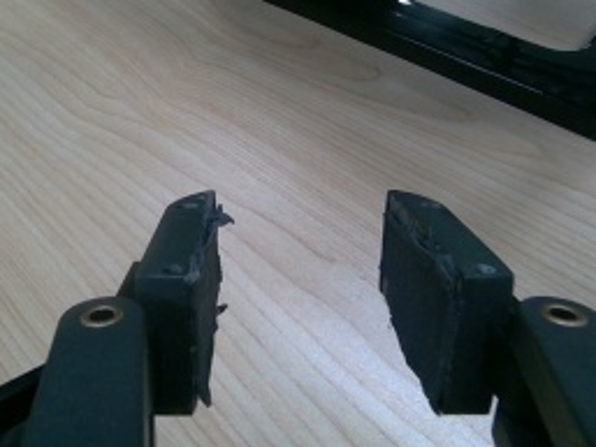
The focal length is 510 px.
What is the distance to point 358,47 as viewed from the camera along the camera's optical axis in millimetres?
266

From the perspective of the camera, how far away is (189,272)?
0.246 ft

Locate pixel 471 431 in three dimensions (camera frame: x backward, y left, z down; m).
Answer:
(-0.166, -0.055, 0.066)

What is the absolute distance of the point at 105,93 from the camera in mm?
272

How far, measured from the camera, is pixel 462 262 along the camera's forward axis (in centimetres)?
7.5

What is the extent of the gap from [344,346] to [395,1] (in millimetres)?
183

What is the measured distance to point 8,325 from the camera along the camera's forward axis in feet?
0.670

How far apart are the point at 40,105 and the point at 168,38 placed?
0.083 metres

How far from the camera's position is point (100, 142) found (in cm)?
25.3

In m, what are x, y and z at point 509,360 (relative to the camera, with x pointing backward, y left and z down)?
(-0.073, -0.029, 0.019)

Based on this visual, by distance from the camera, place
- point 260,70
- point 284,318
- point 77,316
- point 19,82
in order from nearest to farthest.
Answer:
point 77,316 → point 284,318 → point 260,70 → point 19,82

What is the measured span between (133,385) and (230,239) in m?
0.157

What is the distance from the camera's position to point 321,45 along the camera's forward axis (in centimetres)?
27.1

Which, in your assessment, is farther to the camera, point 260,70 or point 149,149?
point 260,70

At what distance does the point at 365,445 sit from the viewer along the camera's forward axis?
0.168m

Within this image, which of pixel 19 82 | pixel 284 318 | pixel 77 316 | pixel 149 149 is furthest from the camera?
pixel 19 82

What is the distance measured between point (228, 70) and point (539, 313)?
0.758ft

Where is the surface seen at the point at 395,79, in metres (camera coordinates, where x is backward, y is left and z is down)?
(-0.251, -0.048, -0.071)

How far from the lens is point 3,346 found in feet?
0.655

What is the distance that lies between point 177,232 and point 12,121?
9.38 inches

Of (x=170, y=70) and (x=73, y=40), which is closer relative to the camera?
(x=170, y=70)

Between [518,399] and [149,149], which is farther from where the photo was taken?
[149,149]
